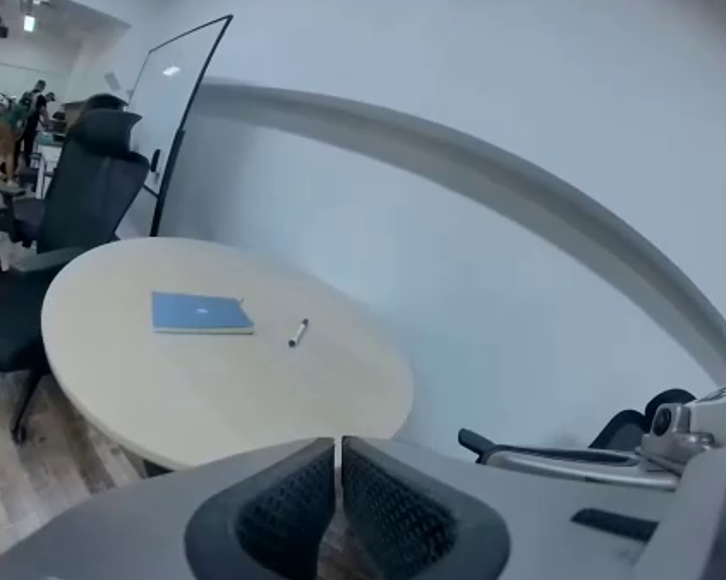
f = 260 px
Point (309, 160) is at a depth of 125.5 centimeters.
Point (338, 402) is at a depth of 51.6 centimeters.
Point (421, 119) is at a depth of 91.9 centimeters.
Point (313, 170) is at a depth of 125.5 centimeters.
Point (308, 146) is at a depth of 125.4 centimeters.
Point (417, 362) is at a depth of 115.3 centimeters.
